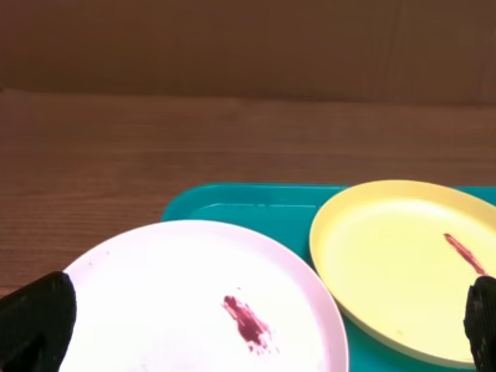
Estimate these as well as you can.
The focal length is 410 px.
Are my fingertips within 0.4 m of the plate at (409, 237)? Yes or no?
=> Yes.
